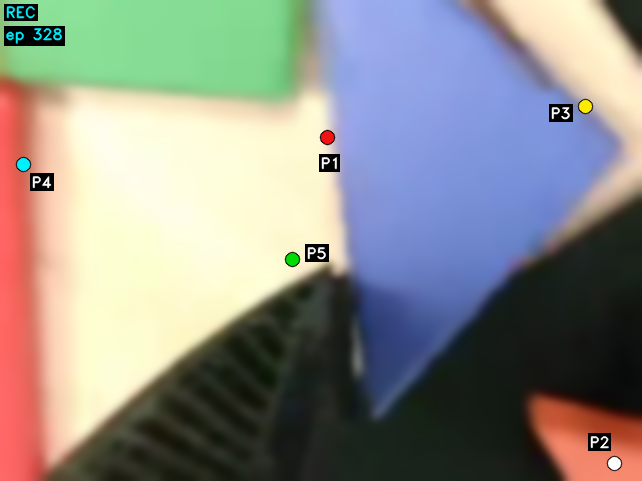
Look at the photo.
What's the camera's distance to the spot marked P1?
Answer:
12.5 cm
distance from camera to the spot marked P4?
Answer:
12.7 cm
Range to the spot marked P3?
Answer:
10.8 cm
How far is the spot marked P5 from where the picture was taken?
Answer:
13.3 cm
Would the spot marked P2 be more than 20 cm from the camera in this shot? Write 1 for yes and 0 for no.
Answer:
0
